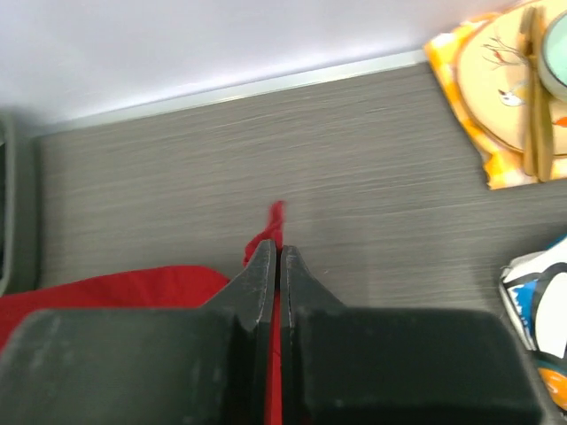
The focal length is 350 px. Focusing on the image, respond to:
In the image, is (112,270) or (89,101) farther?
(89,101)

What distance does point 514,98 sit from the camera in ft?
1.302

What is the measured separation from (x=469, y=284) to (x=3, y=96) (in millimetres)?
744

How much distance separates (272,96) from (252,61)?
0.057 m

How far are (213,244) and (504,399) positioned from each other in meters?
0.456

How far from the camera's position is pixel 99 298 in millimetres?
366

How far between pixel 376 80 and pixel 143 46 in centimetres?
32.1

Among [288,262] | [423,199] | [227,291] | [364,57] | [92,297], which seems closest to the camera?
[227,291]

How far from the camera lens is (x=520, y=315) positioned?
315 millimetres

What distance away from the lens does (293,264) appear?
115 millimetres

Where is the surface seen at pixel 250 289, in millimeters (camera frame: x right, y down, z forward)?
(-9, 21, 93)

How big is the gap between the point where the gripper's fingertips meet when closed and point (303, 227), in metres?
0.294

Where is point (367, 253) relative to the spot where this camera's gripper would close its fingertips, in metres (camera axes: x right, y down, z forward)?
(0.101, 0.032, 0.263)

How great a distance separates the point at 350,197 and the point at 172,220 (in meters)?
0.253

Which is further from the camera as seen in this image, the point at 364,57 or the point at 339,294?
the point at 364,57

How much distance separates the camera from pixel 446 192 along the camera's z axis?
0.407m

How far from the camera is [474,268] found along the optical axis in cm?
37.7

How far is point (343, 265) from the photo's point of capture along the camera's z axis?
0.416 m

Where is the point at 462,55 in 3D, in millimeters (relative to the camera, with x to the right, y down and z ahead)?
(216, -190, 416)

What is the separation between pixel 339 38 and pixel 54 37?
1.237 ft

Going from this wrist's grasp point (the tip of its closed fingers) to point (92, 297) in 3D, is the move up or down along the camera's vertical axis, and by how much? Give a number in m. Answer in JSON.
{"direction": "down", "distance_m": 0.073}

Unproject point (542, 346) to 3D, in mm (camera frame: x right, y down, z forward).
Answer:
(229, 120, 306)

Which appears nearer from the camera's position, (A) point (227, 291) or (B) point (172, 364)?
(B) point (172, 364)

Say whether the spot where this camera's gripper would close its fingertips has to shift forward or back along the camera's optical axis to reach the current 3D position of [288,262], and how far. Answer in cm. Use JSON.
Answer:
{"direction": "back", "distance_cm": 3.4}

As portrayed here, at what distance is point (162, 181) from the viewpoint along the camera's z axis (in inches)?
20.51

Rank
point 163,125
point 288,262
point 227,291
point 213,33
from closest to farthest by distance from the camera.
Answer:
point 227,291, point 288,262, point 213,33, point 163,125

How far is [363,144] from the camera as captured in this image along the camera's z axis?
450mm
